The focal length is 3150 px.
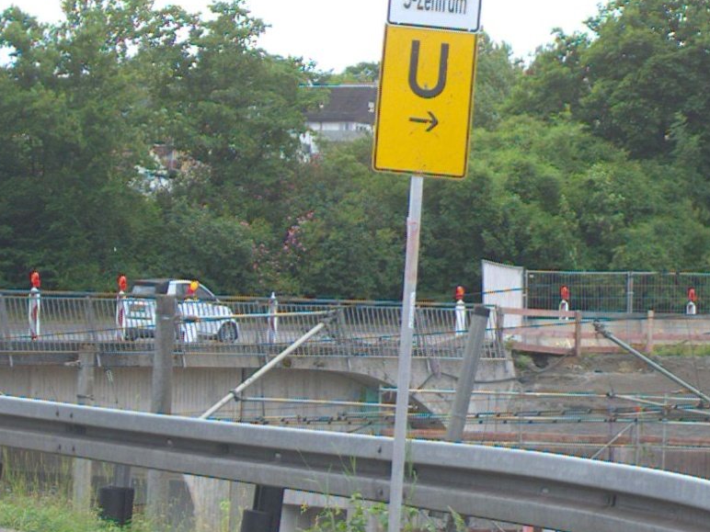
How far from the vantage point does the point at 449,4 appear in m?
13.1

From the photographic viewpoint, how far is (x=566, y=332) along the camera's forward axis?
72333 mm

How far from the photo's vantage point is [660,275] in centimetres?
7661

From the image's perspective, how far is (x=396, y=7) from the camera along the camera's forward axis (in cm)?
1308

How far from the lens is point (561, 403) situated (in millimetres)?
70503

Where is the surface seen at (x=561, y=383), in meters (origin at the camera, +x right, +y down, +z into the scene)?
(4.64, 2.63, 71.11)

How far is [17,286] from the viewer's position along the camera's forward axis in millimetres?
76371

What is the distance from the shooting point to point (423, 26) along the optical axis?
13.1 metres

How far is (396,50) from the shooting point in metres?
13.1

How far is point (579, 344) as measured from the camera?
7533cm
